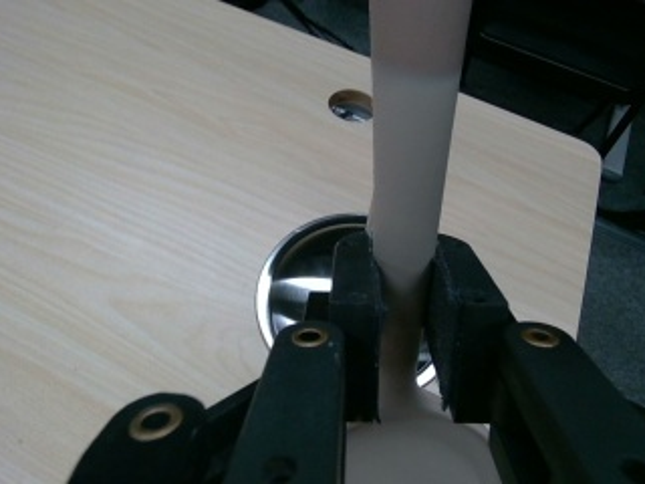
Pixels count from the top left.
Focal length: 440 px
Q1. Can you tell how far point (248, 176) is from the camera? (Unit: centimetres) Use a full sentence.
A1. In this image, the depth of point (248, 176) is roughly 37.6cm.

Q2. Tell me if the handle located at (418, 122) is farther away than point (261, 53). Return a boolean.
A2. false

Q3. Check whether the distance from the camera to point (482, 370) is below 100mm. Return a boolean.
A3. true

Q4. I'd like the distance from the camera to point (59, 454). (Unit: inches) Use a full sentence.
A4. The camera is separated from point (59, 454) by 10.0in.

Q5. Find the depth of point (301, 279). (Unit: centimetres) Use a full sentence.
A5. In camera coordinates, point (301, 279) has a depth of 32.1cm.

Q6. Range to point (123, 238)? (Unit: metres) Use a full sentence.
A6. The depth of point (123, 238) is 0.334m.

